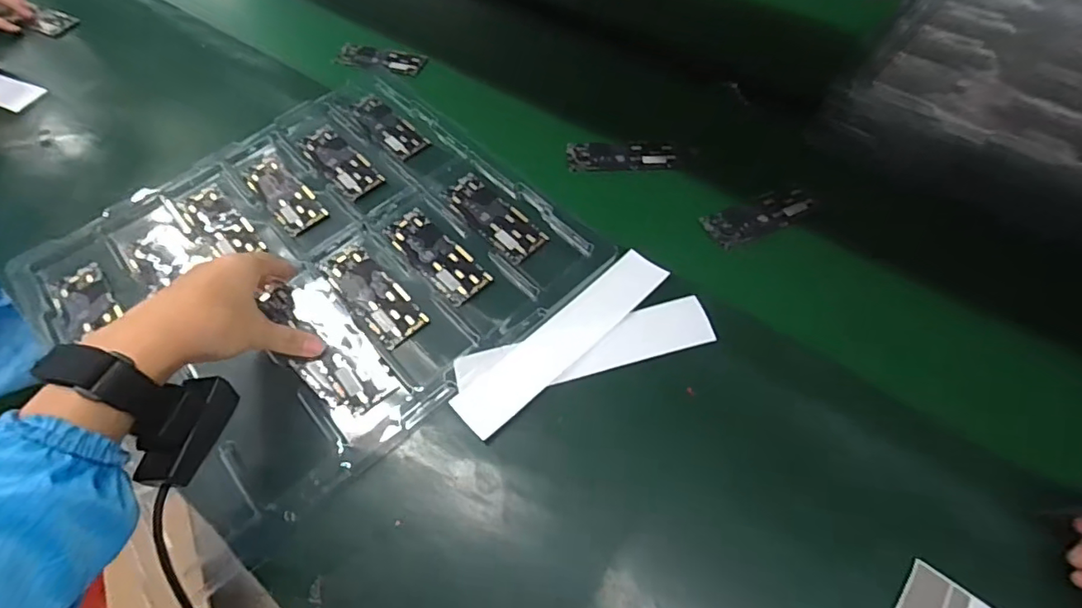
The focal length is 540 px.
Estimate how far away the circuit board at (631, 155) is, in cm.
59.9
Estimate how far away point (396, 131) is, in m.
0.62
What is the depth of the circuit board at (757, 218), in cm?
54.8
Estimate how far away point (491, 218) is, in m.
0.54
